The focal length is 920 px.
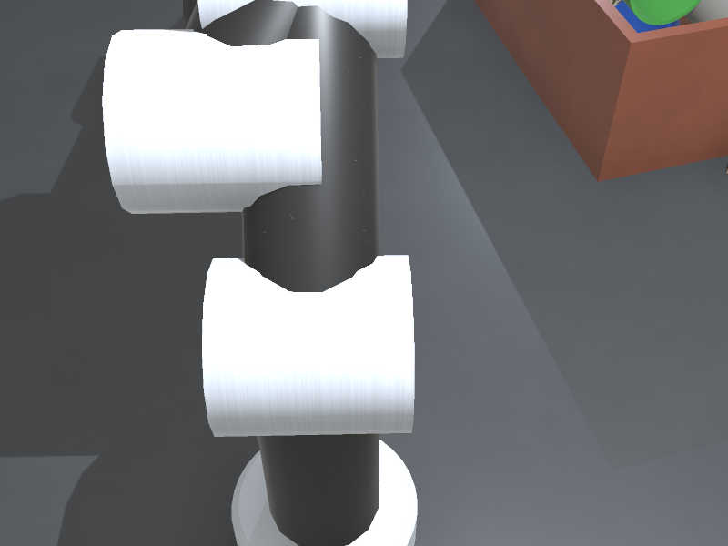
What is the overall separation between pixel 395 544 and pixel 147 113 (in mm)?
244

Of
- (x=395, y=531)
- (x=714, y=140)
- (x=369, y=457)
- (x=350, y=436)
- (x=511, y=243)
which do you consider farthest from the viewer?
(x=714, y=140)

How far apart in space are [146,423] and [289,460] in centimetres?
17.8

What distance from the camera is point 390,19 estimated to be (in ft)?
1.155

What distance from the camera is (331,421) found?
35.5 cm

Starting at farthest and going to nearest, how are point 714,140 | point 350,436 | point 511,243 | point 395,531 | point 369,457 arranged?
point 714,140 → point 511,243 → point 395,531 → point 369,457 → point 350,436

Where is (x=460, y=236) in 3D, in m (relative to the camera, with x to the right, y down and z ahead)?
(0.068, -0.026, 0.649)

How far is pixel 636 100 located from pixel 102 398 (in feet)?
1.328

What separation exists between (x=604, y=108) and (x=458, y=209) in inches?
4.91

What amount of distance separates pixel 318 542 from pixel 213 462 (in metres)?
0.104

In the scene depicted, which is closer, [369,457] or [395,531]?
[369,457]

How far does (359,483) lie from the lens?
0.420 m

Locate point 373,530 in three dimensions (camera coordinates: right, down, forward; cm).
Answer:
(0.5, 12.8, 46.0)

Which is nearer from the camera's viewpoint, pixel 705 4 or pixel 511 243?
pixel 511 243

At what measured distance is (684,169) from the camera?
2.281ft

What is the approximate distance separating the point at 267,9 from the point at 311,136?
0.052 metres

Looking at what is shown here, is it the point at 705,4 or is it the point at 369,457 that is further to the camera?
the point at 705,4

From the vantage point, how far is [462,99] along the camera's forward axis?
29.75 inches

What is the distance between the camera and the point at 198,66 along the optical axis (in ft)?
1.112

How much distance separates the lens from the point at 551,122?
28.93 inches

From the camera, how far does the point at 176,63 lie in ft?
1.113

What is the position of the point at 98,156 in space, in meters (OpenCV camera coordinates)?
(-0.204, -0.090, 0.710)

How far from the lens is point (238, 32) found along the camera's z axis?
34.5 cm
